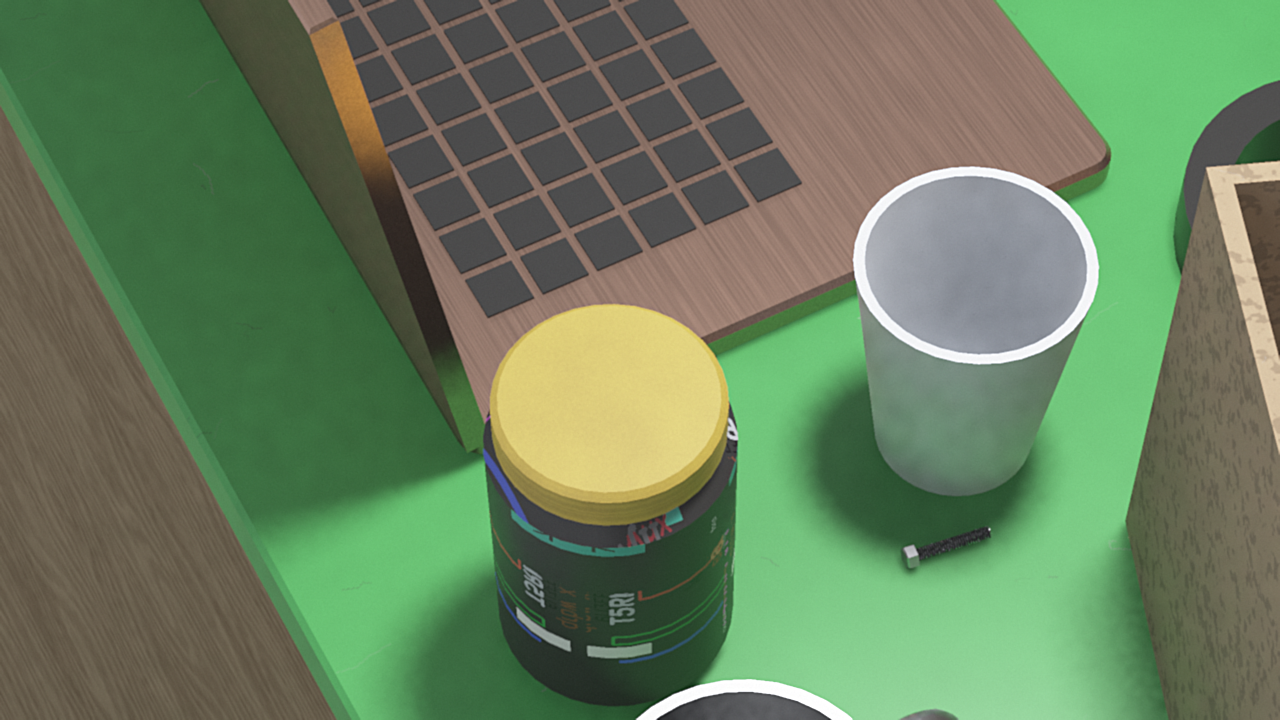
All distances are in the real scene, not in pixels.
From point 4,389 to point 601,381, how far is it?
1325 mm

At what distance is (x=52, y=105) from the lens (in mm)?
1004

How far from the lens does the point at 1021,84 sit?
989mm

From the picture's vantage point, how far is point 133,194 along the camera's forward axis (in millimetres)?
983

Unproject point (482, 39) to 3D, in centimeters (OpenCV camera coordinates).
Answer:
(-5.2, -10.5, 100.1)

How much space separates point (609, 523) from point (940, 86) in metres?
0.26

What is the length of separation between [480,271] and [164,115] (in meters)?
0.13

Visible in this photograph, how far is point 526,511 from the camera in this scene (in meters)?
0.80

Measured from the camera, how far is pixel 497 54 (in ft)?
3.28

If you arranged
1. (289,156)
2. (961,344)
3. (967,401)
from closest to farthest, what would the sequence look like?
(967,401) → (961,344) → (289,156)

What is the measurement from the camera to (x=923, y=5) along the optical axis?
100.9cm

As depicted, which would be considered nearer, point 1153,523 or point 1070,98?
point 1153,523

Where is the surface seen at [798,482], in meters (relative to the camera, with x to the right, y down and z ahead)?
(0.048, 0.037, 0.918)

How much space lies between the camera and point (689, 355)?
807mm

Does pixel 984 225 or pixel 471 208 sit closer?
pixel 984 225

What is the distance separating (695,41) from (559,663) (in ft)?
0.79

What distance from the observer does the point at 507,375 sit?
2.637ft

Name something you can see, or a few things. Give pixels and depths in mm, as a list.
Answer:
- bolt (942, 546): 899 mm
- jar (612, 503): 784 mm
